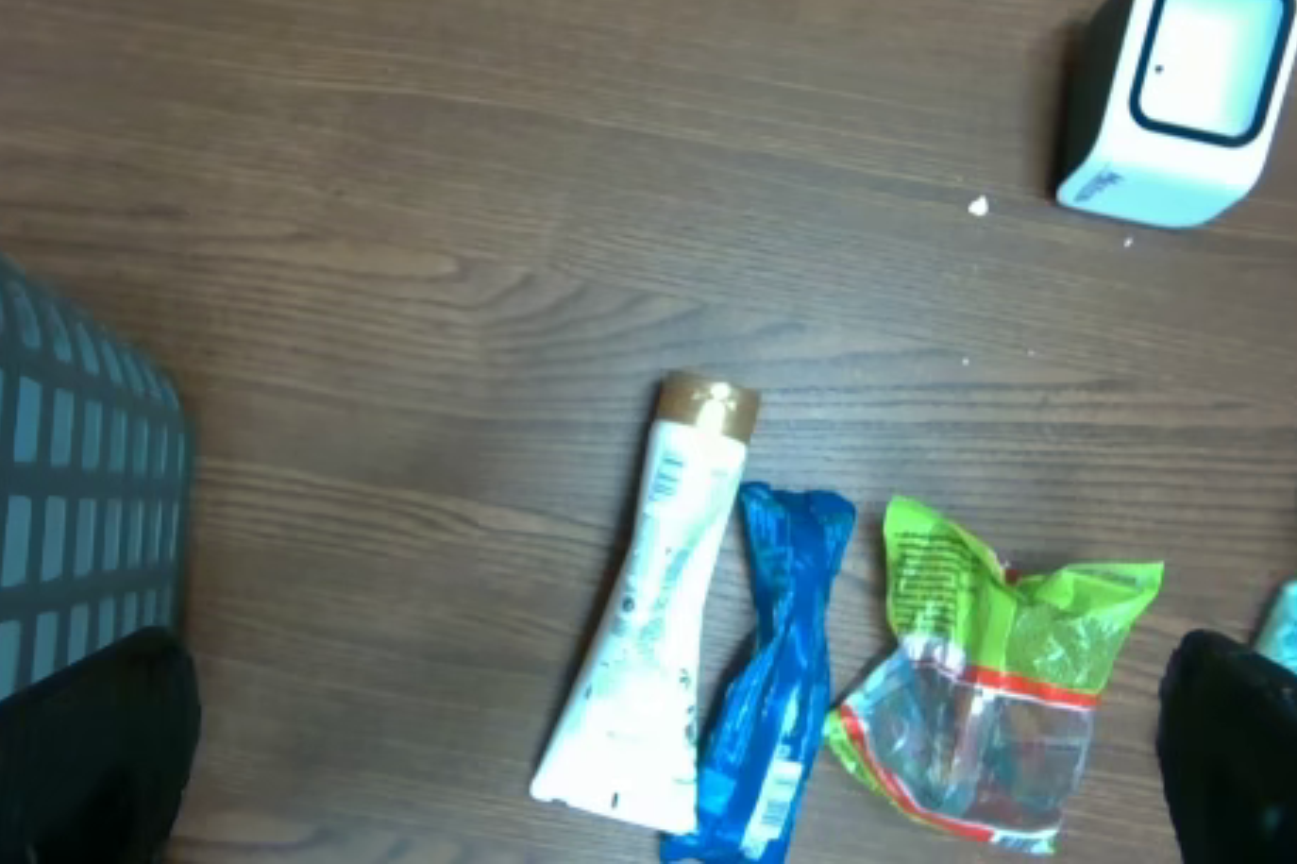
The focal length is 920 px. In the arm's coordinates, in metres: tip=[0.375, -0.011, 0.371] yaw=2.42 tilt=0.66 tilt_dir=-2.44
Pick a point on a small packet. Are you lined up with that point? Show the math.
Small packet: pixel (958, 732)
Going straight down, the gripper lands at: (574, 565)
Offset right in the picture ~ 0.176 m
Offset up in the picture ~ -0.073 m
Picture right, in the arm's axes = (cos(yaw), sin(yaw)) = (cos(2.42), sin(2.42)) = (-0.751, 0.661)
Picture up, in the arm's axes = (-sin(yaw), cos(yaw)) = (-0.661, -0.751)
Move = offset right * picture right + offset up * picture up = 0.176 * (-0.751, 0.661) + (-0.073) * (-0.661, -0.751) = (-0.084, 0.171) m
Goal = tip + move = (0.375, -0.011) + (-0.084, 0.171) = (0.291, 0.160) m
Distance to move = sqrt((-0.084)**2 + 0.171**2) = 0.191 m
Lined up (within 0.02 m)? 0.191 >= 0.02, so no
